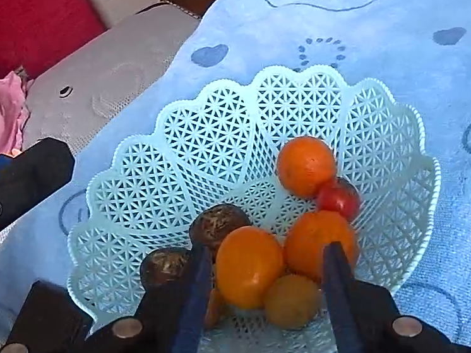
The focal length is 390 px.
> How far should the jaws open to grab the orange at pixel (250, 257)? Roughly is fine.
approximately 33 millimetres
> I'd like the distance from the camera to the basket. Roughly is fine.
approximately 292 millimetres
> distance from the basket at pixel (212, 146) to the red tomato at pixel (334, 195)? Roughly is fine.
approximately 113 millimetres
